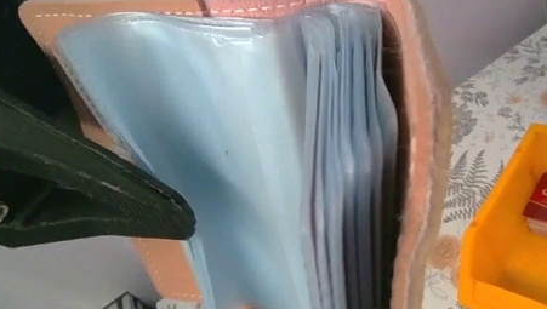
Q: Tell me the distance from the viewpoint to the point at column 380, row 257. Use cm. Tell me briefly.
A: Depth: 7.2 centimetres.
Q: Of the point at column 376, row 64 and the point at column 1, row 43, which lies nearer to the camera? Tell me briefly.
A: Looks like the point at column 376, row 64.
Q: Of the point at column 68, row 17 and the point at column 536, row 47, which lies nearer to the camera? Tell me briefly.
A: The closer one is the point at column 68, row 17.
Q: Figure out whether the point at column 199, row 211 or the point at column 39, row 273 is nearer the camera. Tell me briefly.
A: The point at column 199, row 211 is closer to the camera.
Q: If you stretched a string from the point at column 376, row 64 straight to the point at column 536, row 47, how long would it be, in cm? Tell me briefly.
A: Looks like 67.0 centimetres.
